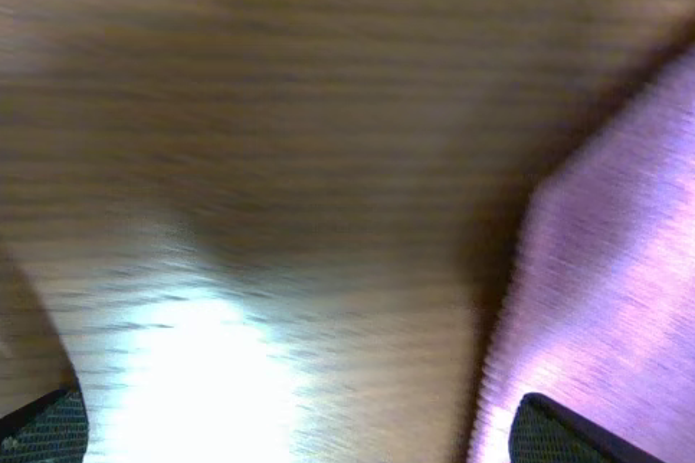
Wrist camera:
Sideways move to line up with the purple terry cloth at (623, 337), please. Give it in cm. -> 8.7cm right
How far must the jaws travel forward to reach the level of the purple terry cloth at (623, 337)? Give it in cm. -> 2.8cm
